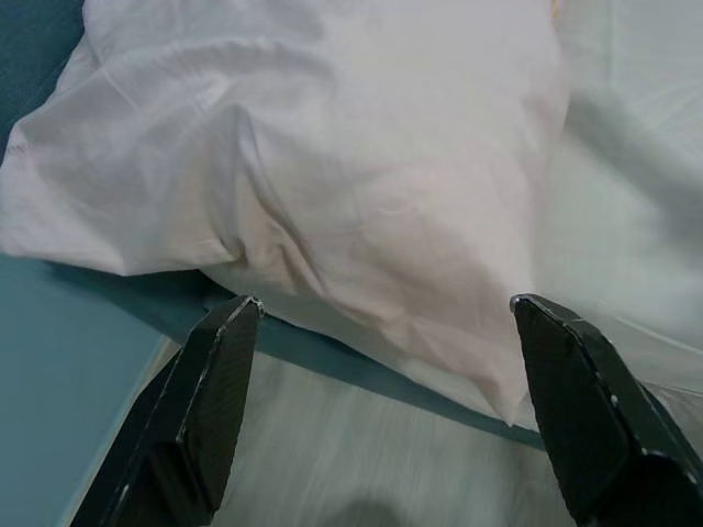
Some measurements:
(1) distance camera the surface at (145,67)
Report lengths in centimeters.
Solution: 26.2 cm.
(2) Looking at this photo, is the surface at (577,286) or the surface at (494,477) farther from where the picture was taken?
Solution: The surface at (494,477).
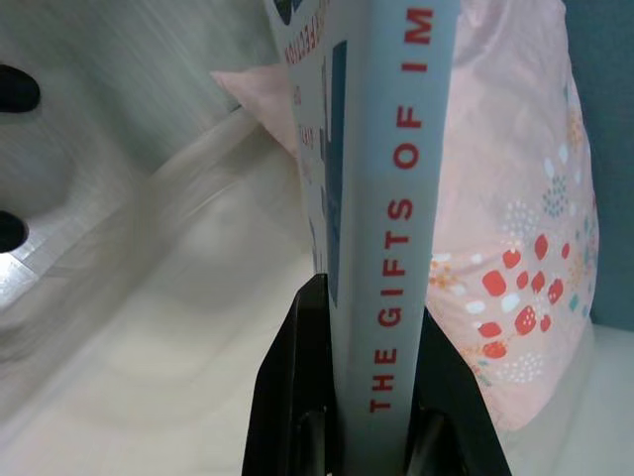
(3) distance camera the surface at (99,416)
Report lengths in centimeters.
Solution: 29.2 cm.
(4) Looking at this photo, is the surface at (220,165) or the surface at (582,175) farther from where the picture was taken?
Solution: The surface at (582,175).
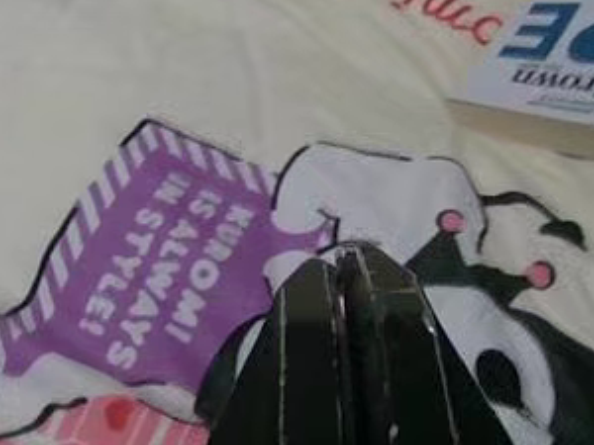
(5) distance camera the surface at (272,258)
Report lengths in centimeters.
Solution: 27.6 cm.
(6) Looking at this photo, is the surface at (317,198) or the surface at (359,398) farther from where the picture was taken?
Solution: The surface at (317,198).
